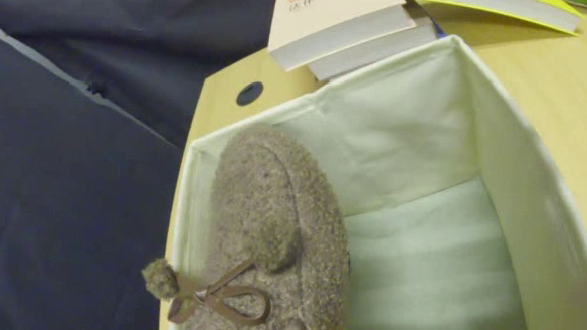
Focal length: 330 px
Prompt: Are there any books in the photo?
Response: Yes, near the top.

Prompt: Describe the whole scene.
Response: An open, pale fabric-lined box sits on a light wood-coloured tabletop, with a fuzzy, slipper-like item decorated with a bow and pom-poms at its left side. Some books lie on the table behind the box. Dark material fills the left side of the view.

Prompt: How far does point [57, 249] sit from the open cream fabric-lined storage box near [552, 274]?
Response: It comes to 851 mm.

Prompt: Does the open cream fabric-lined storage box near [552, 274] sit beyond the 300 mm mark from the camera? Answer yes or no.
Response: No.

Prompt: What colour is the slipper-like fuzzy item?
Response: It is a speckled greyish brown.

